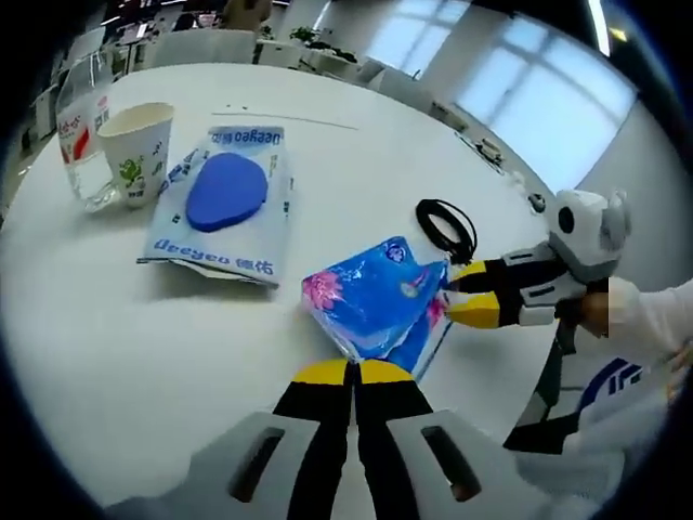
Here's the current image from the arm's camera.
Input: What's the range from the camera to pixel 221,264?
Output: It's about 13.1 centimeters away.
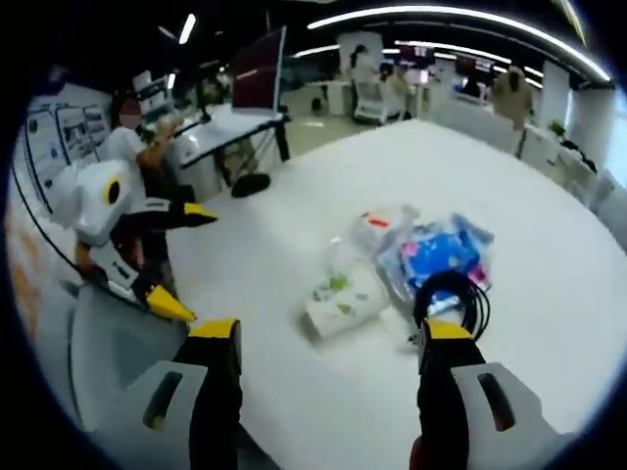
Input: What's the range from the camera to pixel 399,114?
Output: It's about 236.0 centimeters away.
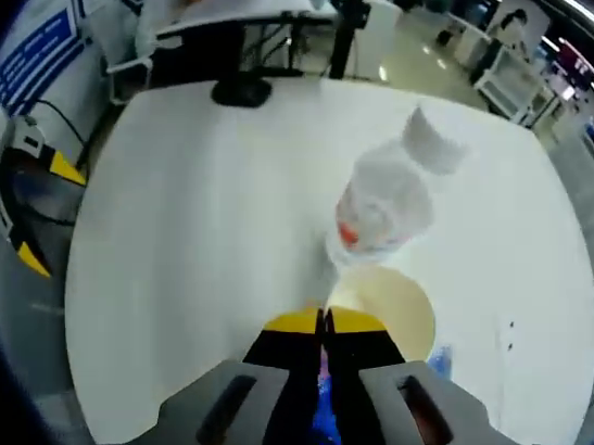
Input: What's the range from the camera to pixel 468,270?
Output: It's about 23.0 centimeters away.
